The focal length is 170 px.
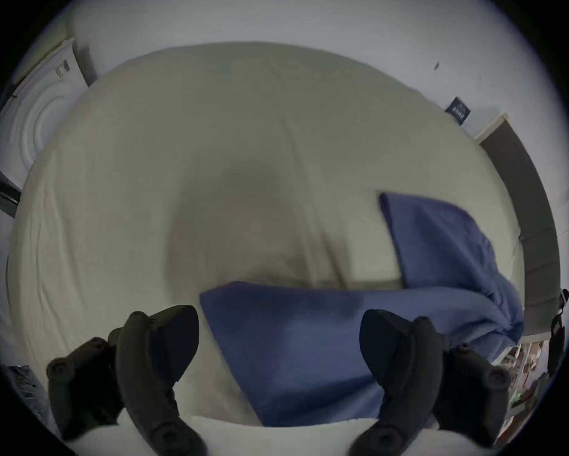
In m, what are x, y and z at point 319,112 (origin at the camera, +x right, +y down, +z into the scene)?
(0.047, -0.155, 0.200)

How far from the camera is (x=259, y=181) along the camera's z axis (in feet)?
0.479

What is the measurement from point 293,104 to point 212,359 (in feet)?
0.944

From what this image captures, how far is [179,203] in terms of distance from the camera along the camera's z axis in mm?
128

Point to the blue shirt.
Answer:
(305,340)

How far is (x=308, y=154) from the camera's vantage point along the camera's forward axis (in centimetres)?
16.6

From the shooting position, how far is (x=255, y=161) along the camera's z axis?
0.503 ft

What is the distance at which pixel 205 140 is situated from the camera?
154 mm

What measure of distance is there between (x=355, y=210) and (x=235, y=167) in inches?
4.57

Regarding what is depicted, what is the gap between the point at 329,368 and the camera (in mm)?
104

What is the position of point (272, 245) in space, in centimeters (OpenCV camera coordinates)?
(-0.9, 1.3, 12.9)

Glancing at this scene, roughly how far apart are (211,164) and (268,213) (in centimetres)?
7.2

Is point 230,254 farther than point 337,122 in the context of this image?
No

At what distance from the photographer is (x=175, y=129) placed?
6.11 inches

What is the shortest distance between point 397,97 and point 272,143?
437 millimetres

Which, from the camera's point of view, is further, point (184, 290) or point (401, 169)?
point (401, 169)

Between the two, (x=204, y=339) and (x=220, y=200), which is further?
(x=220, y=200)

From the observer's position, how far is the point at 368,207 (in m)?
0.157
